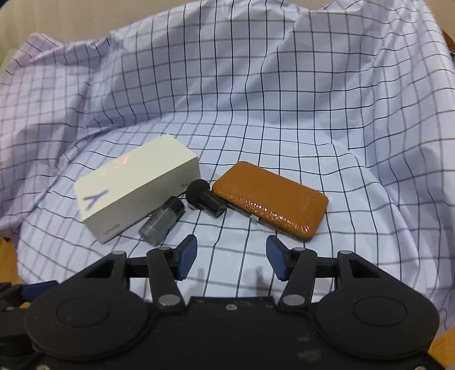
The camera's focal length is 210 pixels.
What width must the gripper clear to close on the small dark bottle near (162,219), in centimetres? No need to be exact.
Around 3 centimetres.
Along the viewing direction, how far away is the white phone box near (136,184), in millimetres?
Around 251 millimetres.
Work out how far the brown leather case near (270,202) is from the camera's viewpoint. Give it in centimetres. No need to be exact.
Around 27 centimetres.
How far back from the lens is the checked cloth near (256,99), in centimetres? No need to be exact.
Around 40 centimetres.
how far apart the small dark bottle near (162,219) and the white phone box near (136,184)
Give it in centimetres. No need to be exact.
Around 6 centimetres.
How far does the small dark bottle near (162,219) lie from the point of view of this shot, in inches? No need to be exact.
Around 10 inches.
